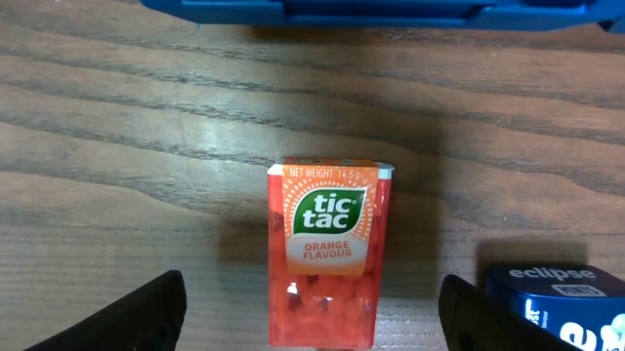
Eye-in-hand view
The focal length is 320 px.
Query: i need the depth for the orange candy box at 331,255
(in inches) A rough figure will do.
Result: 4 in
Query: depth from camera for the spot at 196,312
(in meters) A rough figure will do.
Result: 0.12 m
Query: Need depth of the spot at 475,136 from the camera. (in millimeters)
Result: 106 mm
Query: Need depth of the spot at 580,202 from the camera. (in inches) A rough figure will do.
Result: 4 in
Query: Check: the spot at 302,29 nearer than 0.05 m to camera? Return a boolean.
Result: false
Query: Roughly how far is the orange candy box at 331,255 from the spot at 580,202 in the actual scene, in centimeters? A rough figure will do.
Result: 9 cm
